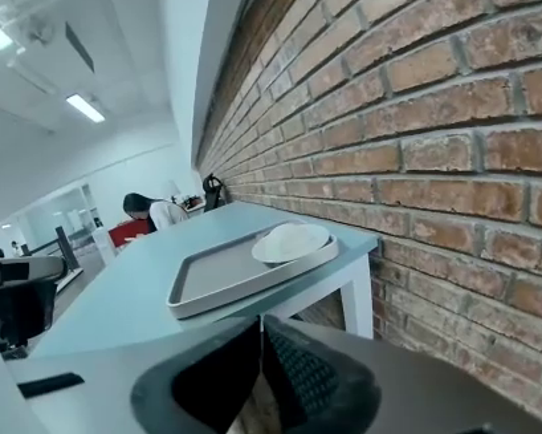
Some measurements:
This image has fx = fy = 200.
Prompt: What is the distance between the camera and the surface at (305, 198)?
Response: The range from the camera to the surface at (305, 198) is 622 mm.

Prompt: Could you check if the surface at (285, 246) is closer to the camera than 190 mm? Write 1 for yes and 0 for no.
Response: 0

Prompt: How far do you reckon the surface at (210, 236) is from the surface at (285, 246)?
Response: The straight-line distance between the surface at (210, 236) and the surface at (285, 246) is 421 mm.

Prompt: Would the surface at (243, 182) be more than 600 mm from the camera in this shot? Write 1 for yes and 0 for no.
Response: 1

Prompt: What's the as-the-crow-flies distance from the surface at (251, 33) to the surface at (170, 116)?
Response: Measured point to point, the surface at (251, 33) and the surface at (170, 116) are 4109 mm apart.

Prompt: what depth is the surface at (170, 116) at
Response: From where the picture was taken, the surface at (170, 116) is about 3703 mm away.

